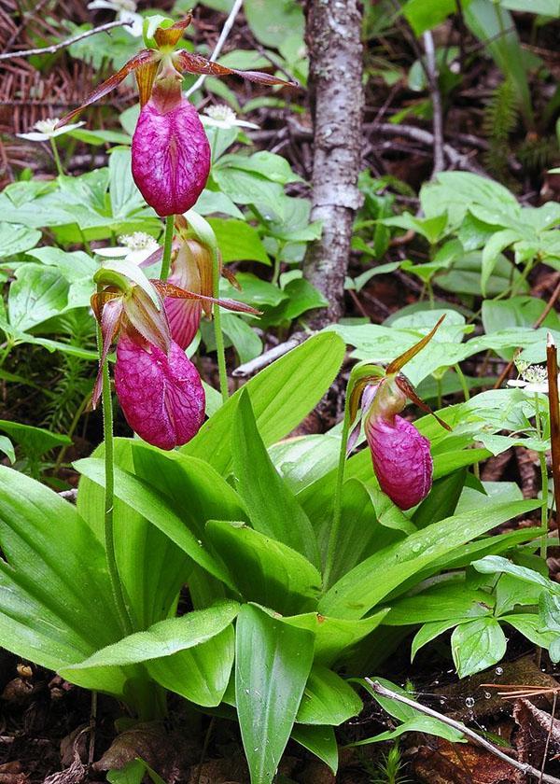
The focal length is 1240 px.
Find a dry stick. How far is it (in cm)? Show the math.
Pixel: (435, 102)
Edge pixels: (427, 31), (441, 171)
Size in pixels = √((441 - 427)² + (171 - 31)²) = 141 px
Actual size ≈ 17.7 cm
Depth = focal length · actual size / size in pixels = 1240 · 17.7 / 141 = 155.7 cm
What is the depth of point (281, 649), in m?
0.698
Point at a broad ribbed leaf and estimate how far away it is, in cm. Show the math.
Pixel: (411, 557)
Edge pixels: (319, 609), (536, 501)
Size in pixels = √((536 - 319)² + (609 - 501)²) = 242 px
Actual size ≈ 14.3 cm
Depth = focal length · actual size / size in pixels = 1240 · 14.3 / 242 = 73.3 cm
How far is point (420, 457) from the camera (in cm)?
71.6
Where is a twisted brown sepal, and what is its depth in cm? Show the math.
Pixel: (221, 70)
Edge pixels: (173, 59), (299, 86)
Size in pixels = √((299 - 173)² + (86 - 59)²) = 129 px
Actual size ≈ 7.3 cm
Depth = focal length · actual size / size in pixels = 1240 · 7.3 / 129 = 70.2 cm
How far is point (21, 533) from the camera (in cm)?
73.7
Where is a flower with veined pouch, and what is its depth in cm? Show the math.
Pixel: (169, 117)
Edge pixels: (167, 20), (169, 214)
Size in pixels = √((169 - 167)² + (214 - 20)²) = 194 px
Actual size ≈ 10.8 cm
Depth = focal length · actual size / size in pixels = 1240 · 10.8 / 194 = 69.0 cm
